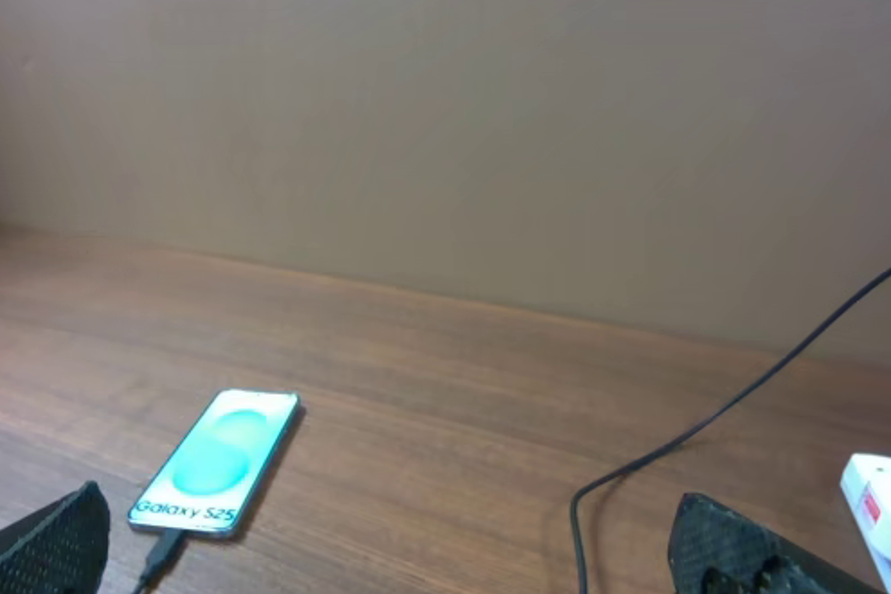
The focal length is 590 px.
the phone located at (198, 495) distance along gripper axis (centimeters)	20.6
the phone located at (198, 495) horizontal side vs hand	left
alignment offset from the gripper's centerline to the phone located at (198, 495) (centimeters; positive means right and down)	-12.0, 18.5
